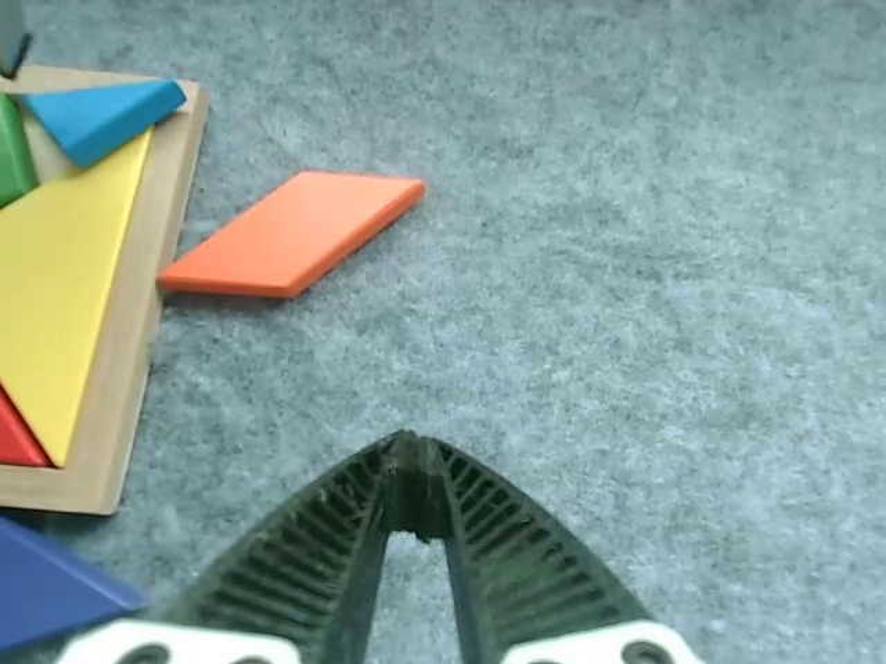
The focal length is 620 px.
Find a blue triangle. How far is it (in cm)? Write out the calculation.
Location: (93, 121)
Opposite edges: (102, 87), (110, 153)
Apparent size = sqrt((110 - 102)^2 + (153 - 87)^2) = 66 px
Real size ≈ 1.9 cm
Distance from the camera = focal length * real size / apparent size = 620 * 1.9 / 66 = 17.8 cm
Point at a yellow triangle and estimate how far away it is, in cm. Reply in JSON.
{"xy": [62, 231], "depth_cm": 16.4}
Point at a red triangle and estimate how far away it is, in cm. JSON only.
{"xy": [20, 448], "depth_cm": 14.8}
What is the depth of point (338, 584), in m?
0.086
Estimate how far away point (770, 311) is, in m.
0.178
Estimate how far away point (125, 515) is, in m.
0.154
